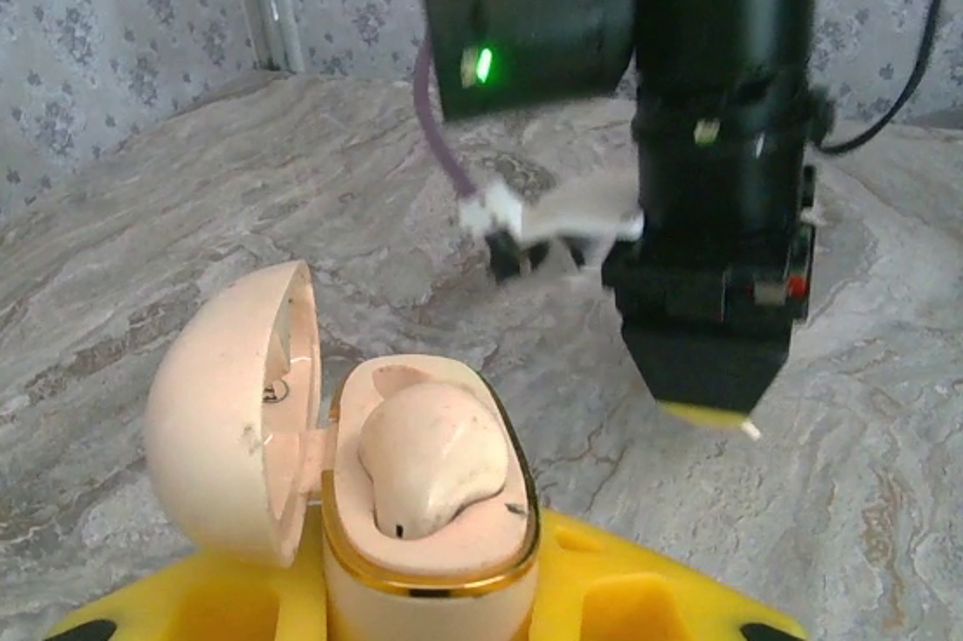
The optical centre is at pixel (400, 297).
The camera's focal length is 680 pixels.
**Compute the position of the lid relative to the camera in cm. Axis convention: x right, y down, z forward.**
(-1.7, 1.5, 6.7)

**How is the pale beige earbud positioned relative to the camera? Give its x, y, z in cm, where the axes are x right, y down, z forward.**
(0.3, 1.6, 6.8)

